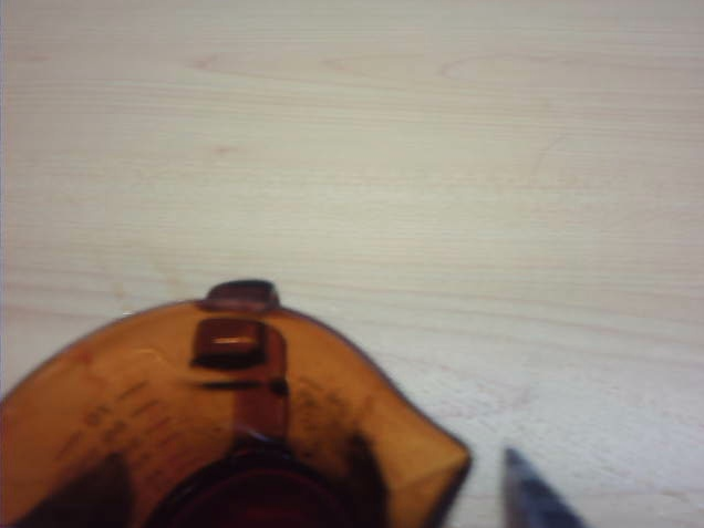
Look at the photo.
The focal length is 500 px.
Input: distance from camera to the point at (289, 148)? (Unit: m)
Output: 0.214 meters
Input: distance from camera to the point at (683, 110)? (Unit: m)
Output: 0.230 meters
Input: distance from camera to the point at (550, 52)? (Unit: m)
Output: 0.271 meters
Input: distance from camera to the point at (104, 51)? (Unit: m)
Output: 0.278 meters
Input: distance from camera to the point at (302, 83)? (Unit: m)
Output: 0.252 meters
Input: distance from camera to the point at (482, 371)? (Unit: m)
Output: 0.140 meters
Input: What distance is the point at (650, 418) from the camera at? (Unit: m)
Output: 0.130 meters
